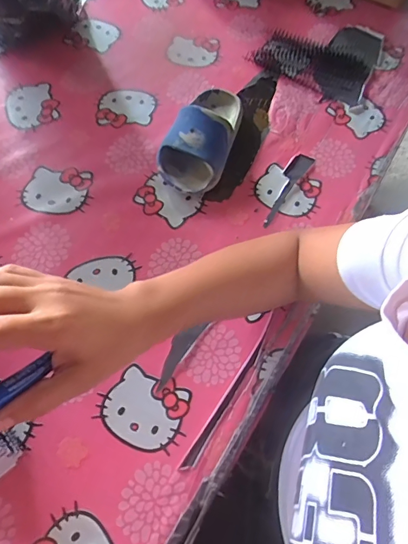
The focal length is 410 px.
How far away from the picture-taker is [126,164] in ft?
1.786

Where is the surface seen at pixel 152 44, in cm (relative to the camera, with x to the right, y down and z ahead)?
(-8.3, -36.4, 65.9)

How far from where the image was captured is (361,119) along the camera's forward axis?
23.31 inches

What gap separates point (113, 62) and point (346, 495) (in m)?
0.633

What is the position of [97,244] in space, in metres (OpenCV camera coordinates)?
(-0.128, -0.033, 0.495)

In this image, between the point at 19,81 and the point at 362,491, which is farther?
the point at 19,81

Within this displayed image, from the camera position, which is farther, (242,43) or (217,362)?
(242,43)

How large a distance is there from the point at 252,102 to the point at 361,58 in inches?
7.59

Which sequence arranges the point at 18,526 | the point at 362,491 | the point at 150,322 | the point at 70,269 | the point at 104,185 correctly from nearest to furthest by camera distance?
the point at 362,491, the point at 150,322, the point at 18,526, the point at 70,269, the point at 104,185

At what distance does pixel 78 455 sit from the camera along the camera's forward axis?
393mm

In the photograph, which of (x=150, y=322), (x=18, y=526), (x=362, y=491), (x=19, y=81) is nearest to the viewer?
(x=362, y=491)

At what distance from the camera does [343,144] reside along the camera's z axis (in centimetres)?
57.1

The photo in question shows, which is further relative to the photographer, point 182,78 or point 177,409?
point 182,78

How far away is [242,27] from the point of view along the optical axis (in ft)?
2.235

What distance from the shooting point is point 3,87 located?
1.949 feet

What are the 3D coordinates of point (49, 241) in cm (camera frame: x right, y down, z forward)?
(-18.4, -3.6, 49.1)

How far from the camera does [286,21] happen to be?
2.153ft

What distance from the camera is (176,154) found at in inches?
20.42

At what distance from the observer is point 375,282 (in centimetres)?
30.0

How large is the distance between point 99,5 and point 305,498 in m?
0.770

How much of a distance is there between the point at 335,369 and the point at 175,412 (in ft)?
0.610

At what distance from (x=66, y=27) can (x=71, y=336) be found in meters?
0.586

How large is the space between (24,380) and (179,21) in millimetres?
657
